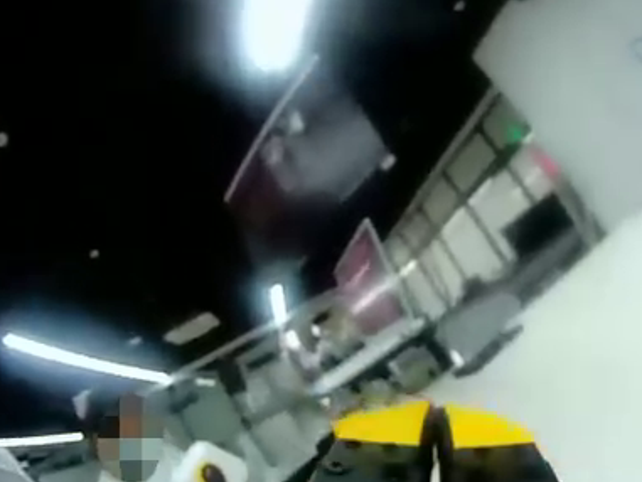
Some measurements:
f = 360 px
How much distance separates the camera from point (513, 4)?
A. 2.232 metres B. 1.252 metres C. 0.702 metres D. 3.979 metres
A
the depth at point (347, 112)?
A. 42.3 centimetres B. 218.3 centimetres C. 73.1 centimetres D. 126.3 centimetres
C
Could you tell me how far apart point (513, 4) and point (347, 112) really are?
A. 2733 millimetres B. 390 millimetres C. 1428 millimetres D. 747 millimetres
A
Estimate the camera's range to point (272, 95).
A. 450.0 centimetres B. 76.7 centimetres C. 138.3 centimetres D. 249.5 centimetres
D
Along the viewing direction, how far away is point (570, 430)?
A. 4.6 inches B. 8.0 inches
B
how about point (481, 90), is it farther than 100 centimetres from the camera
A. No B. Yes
B
